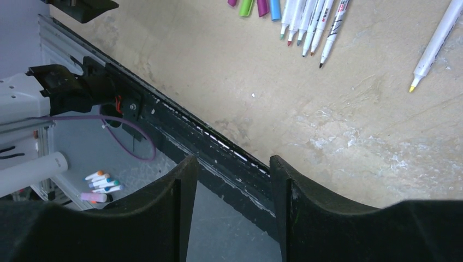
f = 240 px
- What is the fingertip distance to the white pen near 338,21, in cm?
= 23.8
